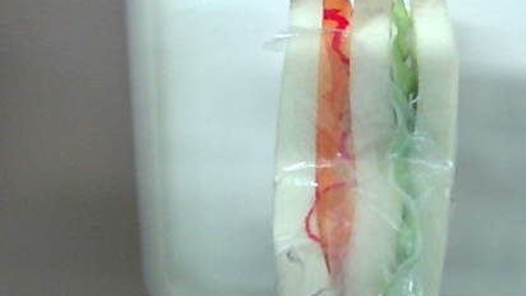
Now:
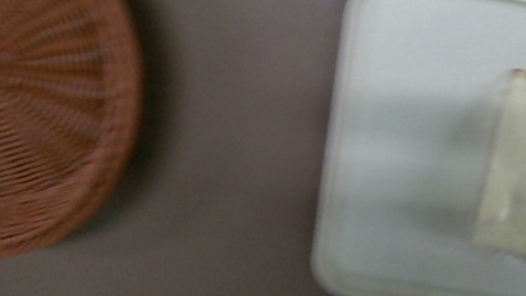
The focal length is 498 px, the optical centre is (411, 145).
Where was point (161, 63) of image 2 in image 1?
out of view
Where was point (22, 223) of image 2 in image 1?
out of view
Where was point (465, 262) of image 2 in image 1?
hidden
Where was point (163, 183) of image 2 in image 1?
out of view
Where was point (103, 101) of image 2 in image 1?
out of view
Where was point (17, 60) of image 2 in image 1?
out of view
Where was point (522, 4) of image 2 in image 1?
out of view
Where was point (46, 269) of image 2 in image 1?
out of view
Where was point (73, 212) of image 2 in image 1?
out of view
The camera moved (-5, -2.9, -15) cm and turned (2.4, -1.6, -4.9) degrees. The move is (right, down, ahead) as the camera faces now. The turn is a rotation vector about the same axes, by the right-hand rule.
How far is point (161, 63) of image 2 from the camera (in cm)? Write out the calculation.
Same point in image 1: out of view, so can't triangulate
Depth by eye ≈ 37.9 cm
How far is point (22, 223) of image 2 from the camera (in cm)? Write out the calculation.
Same point in image 1: out of view, so can't triangulate
Depth by eye ≈ 37.1 cm
